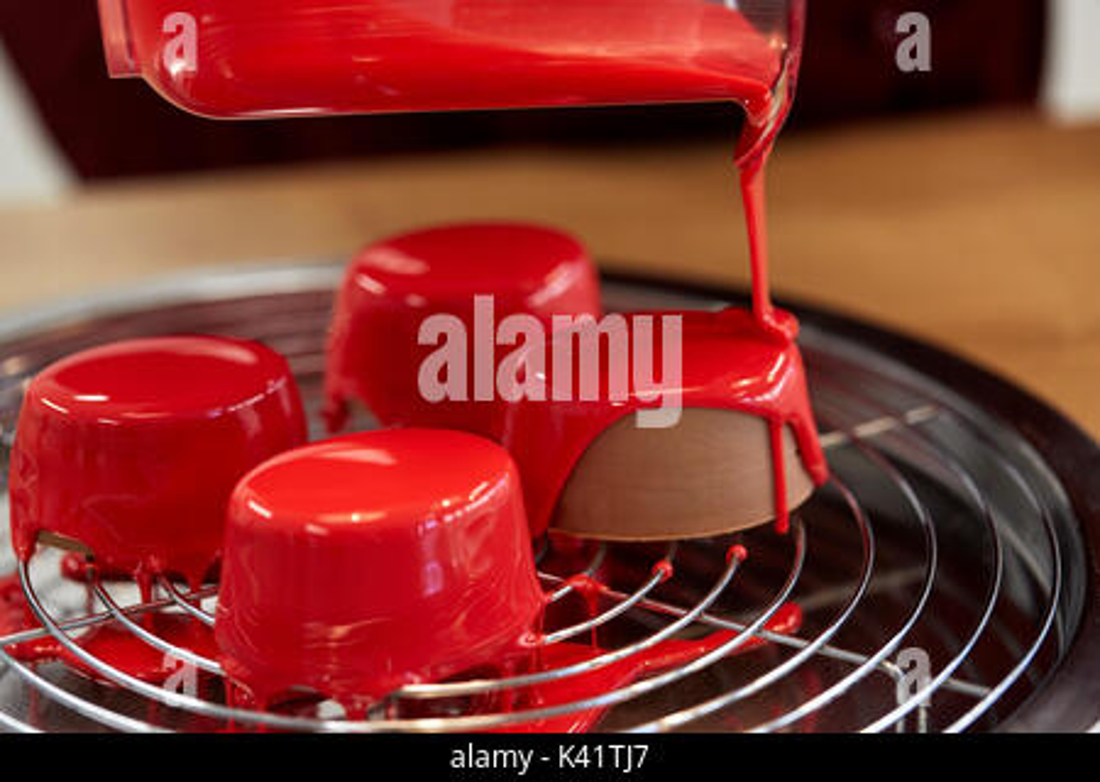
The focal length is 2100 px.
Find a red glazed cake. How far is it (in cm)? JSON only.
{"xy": [375, 565], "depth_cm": 47.0}
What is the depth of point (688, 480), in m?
0.523
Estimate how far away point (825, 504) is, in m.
0.590
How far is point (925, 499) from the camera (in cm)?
60.1
